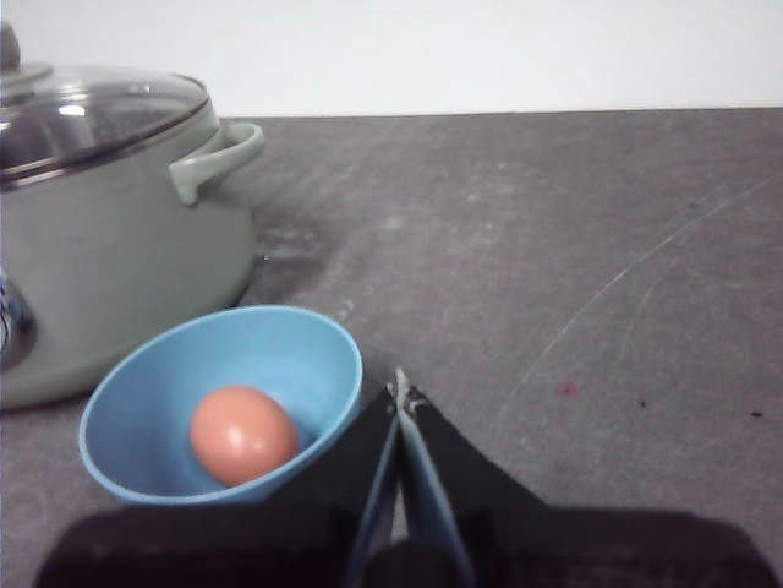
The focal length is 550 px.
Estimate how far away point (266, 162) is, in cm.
66.1
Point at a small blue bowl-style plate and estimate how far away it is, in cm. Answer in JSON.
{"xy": [171, 379], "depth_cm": 28.0}
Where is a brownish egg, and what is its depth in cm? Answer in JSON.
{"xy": [242, 434], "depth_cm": 24.8}
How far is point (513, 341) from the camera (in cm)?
33.8
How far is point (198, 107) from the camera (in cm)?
33.6
